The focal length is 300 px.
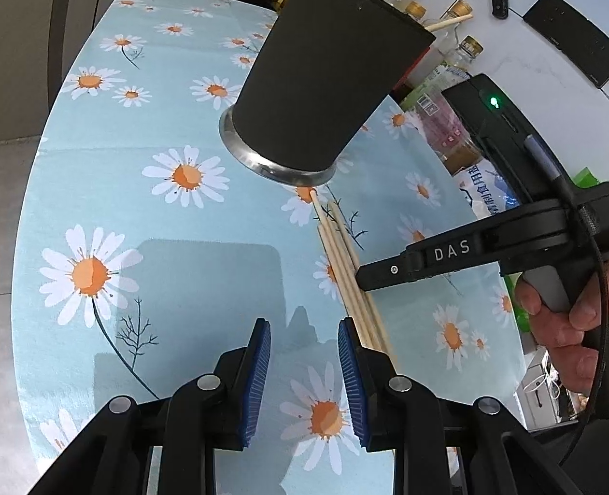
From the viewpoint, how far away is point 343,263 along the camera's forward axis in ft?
0.737

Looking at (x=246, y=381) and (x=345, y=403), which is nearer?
(x=246, y=381)

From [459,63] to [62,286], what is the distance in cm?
54.3

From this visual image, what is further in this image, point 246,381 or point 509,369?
point 509,369

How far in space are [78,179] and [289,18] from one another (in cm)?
17.7

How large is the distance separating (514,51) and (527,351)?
0.461 metres

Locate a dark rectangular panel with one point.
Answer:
[575, 39]

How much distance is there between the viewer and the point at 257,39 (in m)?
0.402

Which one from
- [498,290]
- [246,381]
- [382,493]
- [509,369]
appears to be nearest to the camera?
[246,381]

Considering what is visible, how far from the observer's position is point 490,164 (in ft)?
1.095

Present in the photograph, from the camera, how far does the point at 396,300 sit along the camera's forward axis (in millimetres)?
234

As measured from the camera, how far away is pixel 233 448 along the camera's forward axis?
2.53 inches

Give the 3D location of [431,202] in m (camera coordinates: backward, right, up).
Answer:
(-0.357, 0.163, 0.058)

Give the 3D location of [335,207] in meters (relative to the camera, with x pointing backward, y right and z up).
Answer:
(-0.256, 0.027, 0.035)

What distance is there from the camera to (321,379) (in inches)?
6.60

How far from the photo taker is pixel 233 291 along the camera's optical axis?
172 mm

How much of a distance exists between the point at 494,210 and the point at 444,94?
27.1cm

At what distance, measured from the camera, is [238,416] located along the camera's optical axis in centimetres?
6.8
